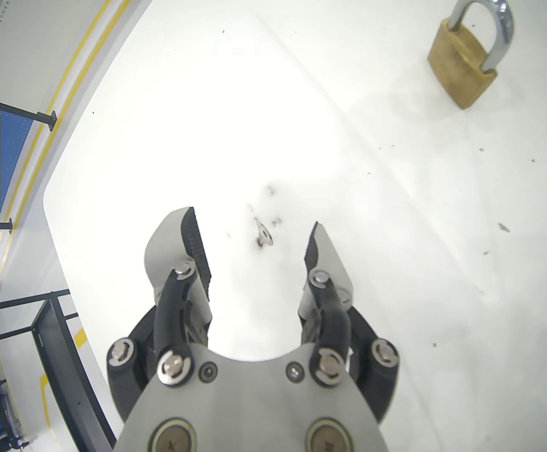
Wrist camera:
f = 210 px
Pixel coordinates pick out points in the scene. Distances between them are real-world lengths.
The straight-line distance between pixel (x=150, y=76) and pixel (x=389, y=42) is 26.0 cm.
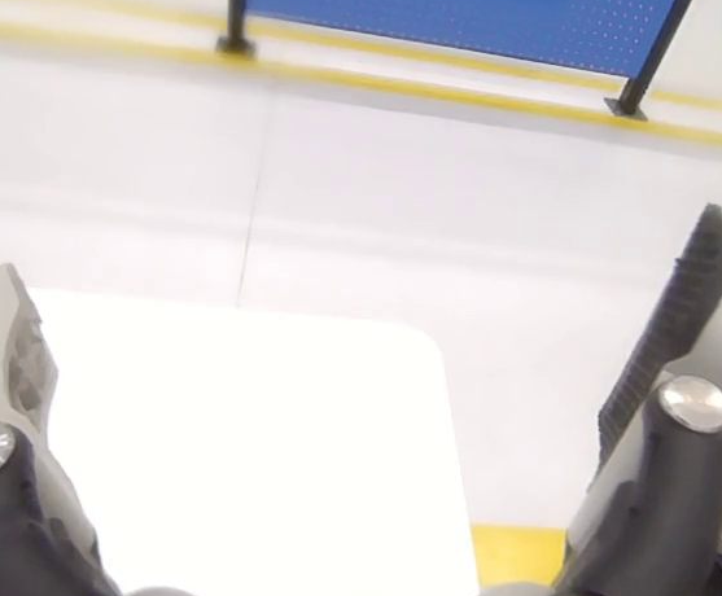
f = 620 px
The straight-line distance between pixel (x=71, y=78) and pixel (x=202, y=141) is 47.1 cm.
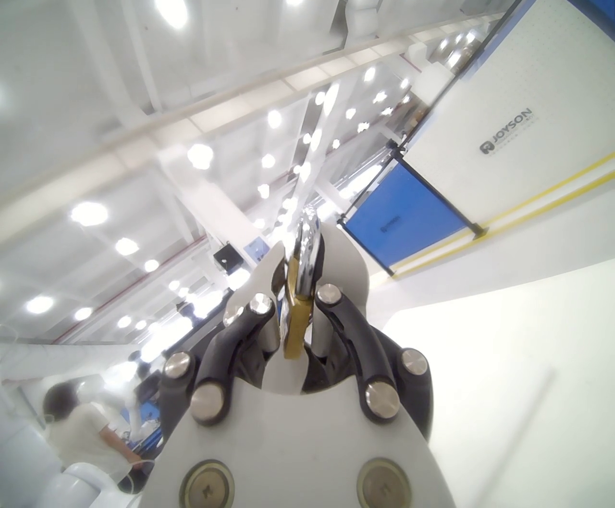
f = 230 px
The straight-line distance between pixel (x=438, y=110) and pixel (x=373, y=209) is 132.5 cm.
